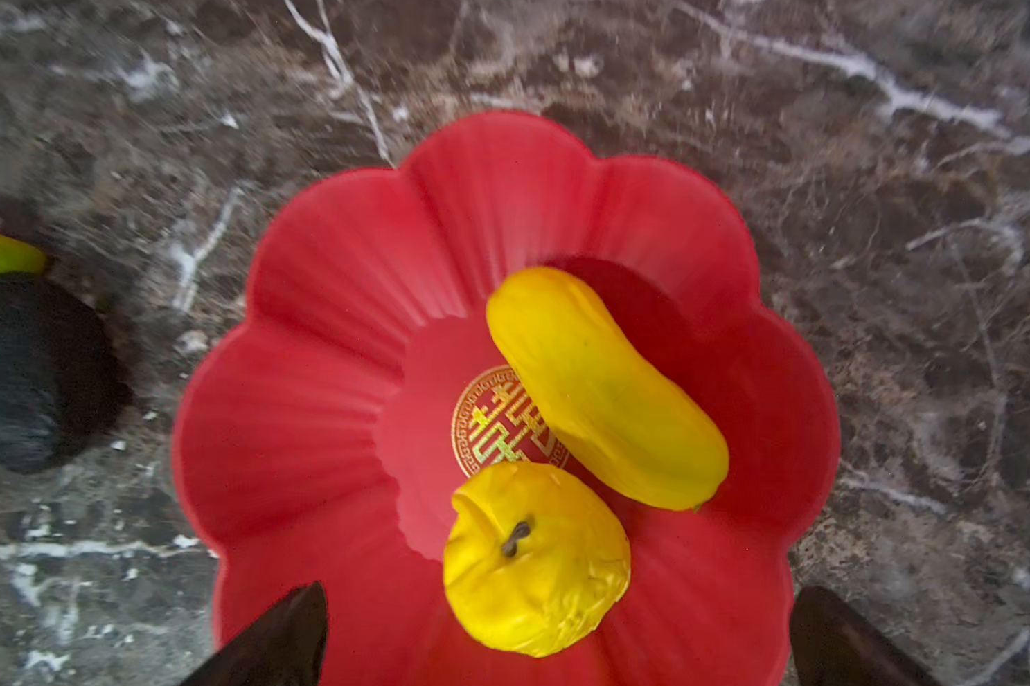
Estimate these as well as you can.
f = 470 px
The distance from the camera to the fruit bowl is 228 mm.
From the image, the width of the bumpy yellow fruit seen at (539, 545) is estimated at 67 mm.
